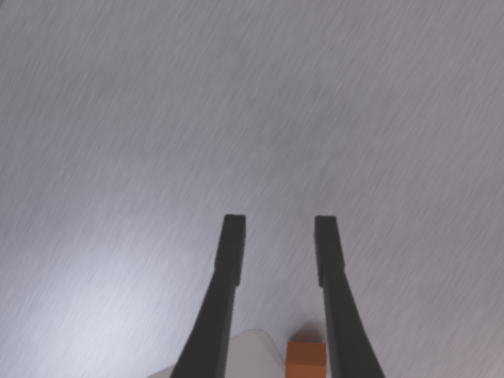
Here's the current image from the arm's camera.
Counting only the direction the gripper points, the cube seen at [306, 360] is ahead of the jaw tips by 7.6 centimeters.
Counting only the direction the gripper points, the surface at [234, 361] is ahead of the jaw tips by 9.5 centimeters.
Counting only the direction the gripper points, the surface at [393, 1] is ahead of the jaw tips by 14.9 centimeters.
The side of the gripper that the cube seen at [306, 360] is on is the right.
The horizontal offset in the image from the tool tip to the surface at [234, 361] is 3.0 centimeters left.
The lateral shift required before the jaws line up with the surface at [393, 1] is 6.6 centimeters right.
